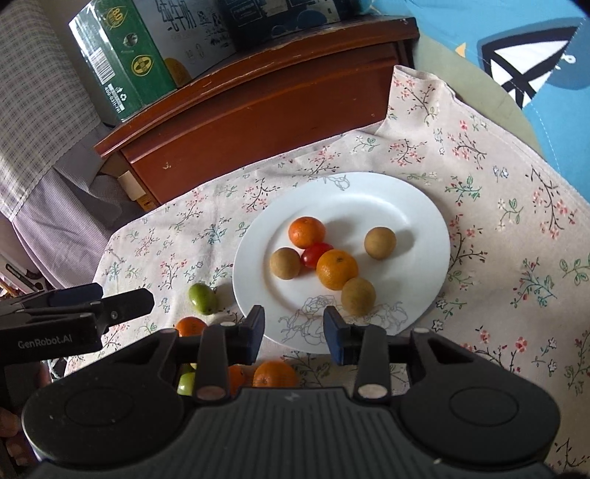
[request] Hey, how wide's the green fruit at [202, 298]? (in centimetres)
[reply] I'd estimate 2.5 centimetres.
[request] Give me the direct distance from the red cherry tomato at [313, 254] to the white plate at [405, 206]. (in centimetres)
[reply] Close to 10.4 centimetres.
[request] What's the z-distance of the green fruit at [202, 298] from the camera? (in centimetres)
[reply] It's roughly 25.2 centimetres from the lens.
